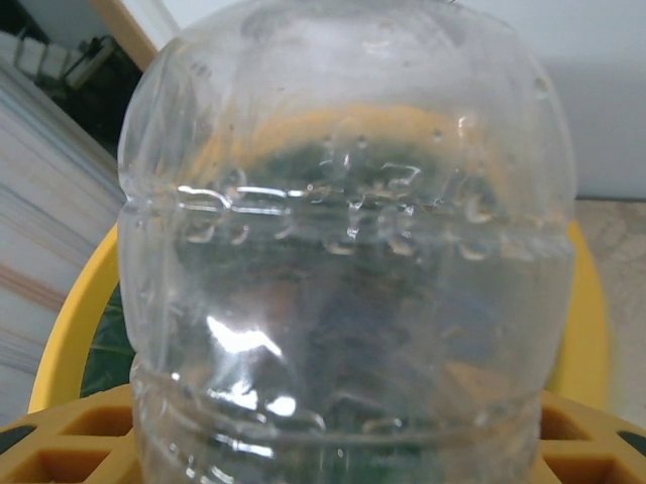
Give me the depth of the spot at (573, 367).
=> It's roughly 12.8 centimeters from the lens.
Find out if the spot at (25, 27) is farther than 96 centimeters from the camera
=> yes
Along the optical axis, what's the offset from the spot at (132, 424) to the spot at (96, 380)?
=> Looks like 15.8 centimeters.
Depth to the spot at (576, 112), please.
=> Roughly 40.2 centimeters from the viewpoint.
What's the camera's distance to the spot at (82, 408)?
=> Depth: 6.9 centimeters.
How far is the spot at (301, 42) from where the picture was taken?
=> I'd estimate 16.4 centimeters.
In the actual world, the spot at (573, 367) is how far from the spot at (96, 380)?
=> About 23.9 centimeters, straight-line.
